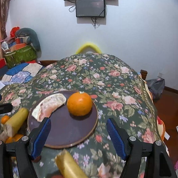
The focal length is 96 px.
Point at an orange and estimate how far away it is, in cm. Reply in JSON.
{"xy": [79, 103], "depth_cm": 23.0}
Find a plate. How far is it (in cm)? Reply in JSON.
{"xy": [65, 132], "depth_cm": 22.3}
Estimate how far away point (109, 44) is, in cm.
118.6
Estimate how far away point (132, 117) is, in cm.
25.1
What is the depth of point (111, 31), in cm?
105.5
